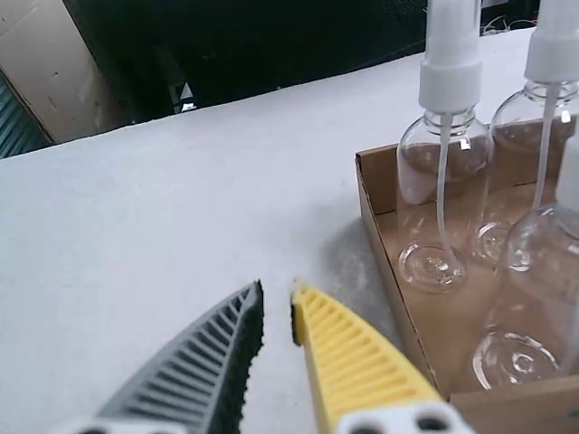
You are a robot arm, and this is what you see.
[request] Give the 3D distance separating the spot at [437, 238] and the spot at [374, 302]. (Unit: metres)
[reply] roughly 0.07 meters
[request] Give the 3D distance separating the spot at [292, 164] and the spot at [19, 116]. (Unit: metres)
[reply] roughly 1.61 meters
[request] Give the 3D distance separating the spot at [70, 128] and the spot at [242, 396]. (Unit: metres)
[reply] roughly 2.06 meters
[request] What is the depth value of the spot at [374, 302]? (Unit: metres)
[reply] It's 0.29 meters away.
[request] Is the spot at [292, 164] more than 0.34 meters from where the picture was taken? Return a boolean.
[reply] true
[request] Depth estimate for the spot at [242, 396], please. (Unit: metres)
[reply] The spot at [242, 396] sits about 0.10 meters away.
